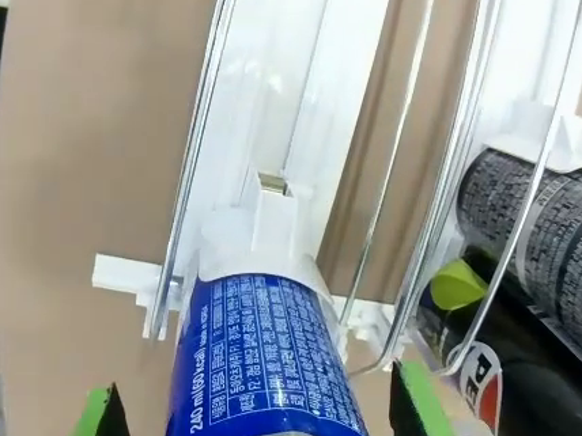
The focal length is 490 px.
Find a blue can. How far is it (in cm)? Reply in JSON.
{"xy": [268, 401], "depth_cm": 10.4}
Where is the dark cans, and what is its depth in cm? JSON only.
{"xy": [560, 254], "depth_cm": 13.9}
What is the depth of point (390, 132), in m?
0.212
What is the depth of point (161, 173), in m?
0.214
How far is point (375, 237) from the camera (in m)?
0.231
